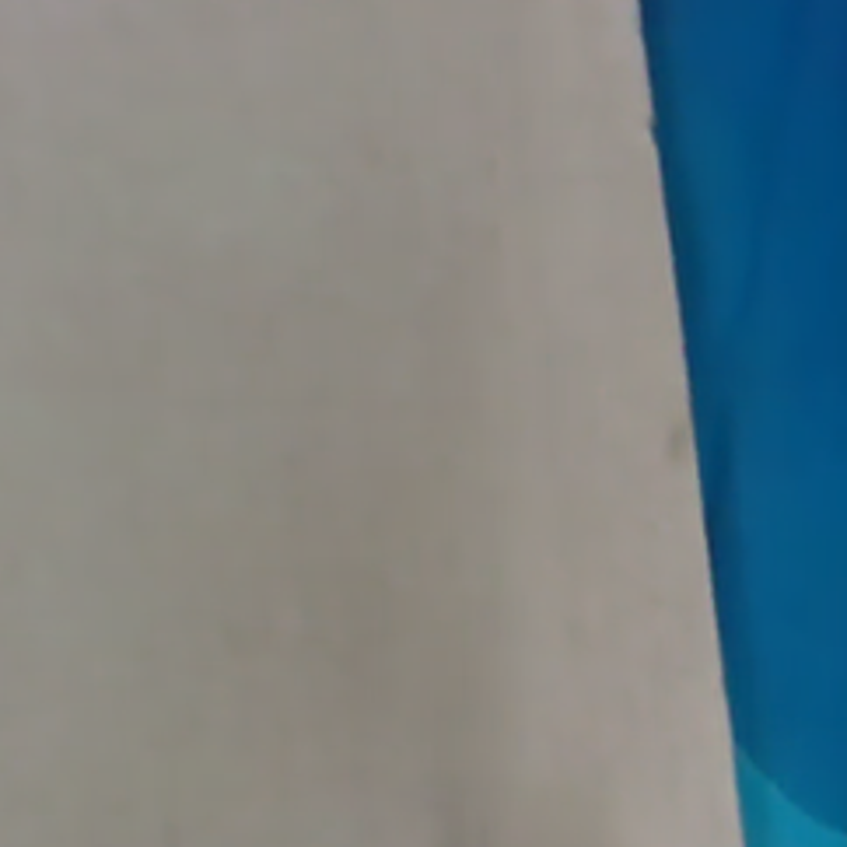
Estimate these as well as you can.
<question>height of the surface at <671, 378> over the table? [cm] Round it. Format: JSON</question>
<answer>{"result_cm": 0}</answer>
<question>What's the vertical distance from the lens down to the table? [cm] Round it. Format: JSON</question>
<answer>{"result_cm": 33}</answer>
